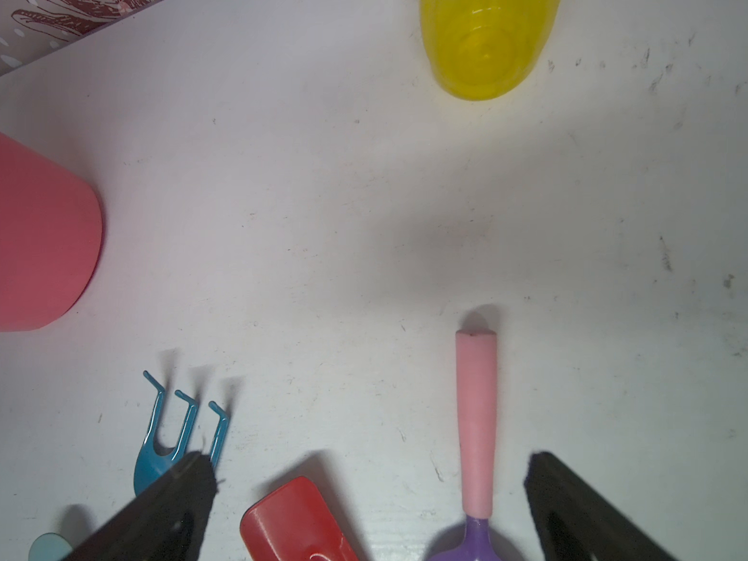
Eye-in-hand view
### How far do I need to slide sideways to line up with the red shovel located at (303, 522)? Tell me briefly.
Roughly 1.8 in to the left.

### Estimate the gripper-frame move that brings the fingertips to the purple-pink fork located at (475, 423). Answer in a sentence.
It's 2.4 in to the right, 2.7 in down and 3.0 in forward.

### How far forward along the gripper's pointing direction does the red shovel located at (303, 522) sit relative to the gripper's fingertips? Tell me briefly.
Around 2.5 in to go.

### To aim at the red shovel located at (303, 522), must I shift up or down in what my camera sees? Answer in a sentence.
Go down.

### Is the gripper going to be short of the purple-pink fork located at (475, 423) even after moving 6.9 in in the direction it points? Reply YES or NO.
NO.

